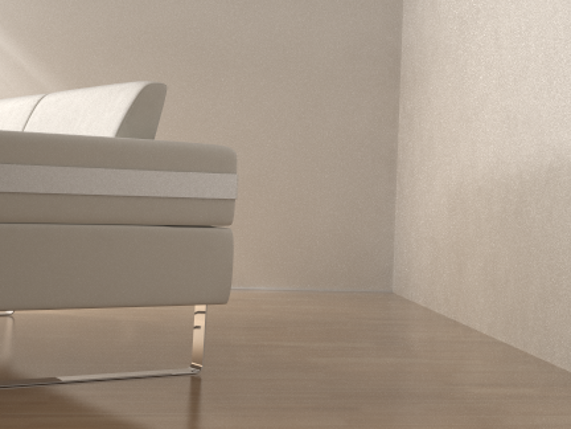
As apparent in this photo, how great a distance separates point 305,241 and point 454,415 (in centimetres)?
312

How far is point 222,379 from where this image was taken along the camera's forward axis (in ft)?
9.84

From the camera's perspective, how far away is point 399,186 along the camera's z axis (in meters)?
5.64

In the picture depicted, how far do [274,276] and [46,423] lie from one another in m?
3.26

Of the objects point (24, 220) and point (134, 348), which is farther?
point (134, 348)

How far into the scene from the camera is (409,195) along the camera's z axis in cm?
542

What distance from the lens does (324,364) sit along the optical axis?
3282mm

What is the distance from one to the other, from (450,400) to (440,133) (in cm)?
222

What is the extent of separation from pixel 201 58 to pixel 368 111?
850 millimetres

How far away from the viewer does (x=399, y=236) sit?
5.59 meters

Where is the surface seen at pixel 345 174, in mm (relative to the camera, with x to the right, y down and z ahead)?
(293, -197, 5684)

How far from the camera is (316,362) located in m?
3.33

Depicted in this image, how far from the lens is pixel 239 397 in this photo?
2743 mm

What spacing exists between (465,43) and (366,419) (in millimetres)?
2284

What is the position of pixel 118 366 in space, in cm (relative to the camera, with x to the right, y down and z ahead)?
(-43, 38, 318)

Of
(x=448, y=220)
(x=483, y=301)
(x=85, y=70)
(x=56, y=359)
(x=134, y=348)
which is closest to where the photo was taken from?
(x=56, y=359)

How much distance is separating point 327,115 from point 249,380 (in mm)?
2837

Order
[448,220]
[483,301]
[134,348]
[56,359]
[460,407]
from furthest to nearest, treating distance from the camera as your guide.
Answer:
1. [448,220]
2. [483,301]
3. [134,348]
4. [56,359]
5. [460,407]

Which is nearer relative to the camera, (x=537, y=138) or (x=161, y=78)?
(x=537, y=138)

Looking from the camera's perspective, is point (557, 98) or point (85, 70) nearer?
point (557, 98)

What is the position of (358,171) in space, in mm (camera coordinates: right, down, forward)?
(358, -210, 5692)

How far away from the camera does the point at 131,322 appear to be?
13.7 feet

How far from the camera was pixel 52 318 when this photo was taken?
4.24 meters
